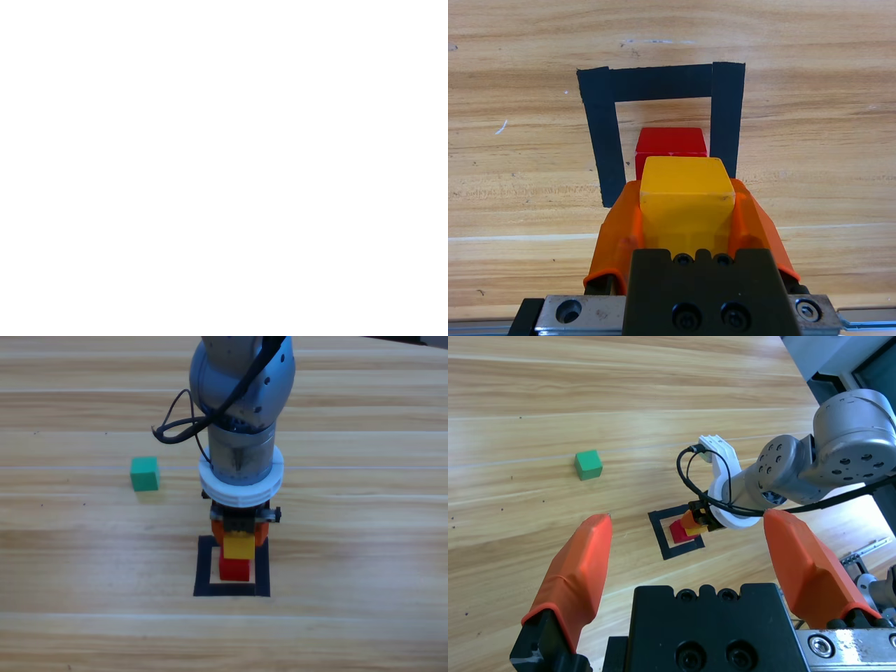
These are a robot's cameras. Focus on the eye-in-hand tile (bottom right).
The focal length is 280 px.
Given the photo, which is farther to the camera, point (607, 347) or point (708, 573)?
point (607, 347)

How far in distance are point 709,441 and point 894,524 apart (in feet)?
8.359

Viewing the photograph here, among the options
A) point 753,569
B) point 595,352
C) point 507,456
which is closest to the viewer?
point 507,456

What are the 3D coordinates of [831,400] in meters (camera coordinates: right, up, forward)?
(0.161, 0.107, 0.274)

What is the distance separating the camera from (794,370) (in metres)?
1.028

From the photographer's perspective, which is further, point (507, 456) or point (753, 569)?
point (753, 569)

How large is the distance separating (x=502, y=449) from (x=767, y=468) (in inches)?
18.43

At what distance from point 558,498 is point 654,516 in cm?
19.0

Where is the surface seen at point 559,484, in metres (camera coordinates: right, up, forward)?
(-0.212, 0.041, 0.523)

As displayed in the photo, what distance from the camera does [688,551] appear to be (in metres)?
0.574

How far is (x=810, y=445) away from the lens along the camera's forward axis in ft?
0.954

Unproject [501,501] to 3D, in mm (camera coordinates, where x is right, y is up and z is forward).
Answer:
(-294, 8, 473)

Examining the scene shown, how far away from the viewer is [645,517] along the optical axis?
22.24 inches

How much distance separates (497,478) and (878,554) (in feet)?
3.247

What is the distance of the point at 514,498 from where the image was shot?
483 millimetres

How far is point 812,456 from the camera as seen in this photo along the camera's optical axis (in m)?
0.286

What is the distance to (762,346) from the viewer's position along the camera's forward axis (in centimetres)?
100.3

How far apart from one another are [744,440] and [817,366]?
188.3 cm

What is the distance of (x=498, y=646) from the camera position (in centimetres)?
39.7

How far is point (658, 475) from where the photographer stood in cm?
61.7

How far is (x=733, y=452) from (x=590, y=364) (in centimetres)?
44.8

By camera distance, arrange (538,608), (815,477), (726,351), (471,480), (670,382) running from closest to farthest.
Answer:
1. (538,608)
2. (815,477)
3. (471,480)
4. (670,382)
5. (726,351)
